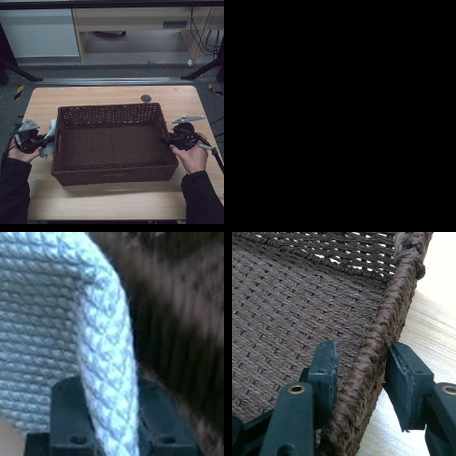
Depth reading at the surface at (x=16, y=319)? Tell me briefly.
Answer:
Depth: 11.3 centimetres.
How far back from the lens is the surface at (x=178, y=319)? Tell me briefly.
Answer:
Estimated at 13.0 centimetres.
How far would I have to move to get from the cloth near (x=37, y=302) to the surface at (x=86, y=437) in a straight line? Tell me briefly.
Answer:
roughly 4.0 centimetres
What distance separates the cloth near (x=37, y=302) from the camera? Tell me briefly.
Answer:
It's about 10.5 centimetres away.
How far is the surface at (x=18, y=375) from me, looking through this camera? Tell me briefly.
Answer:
12.6 centimetres or so.
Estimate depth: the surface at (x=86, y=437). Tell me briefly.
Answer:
Estimated at 8.0 centimetres.
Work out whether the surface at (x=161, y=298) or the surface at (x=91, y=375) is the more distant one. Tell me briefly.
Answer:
I think the surface at (x=161, y=298).
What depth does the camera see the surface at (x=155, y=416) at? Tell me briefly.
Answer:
Estimated at 8.9 centimetres.
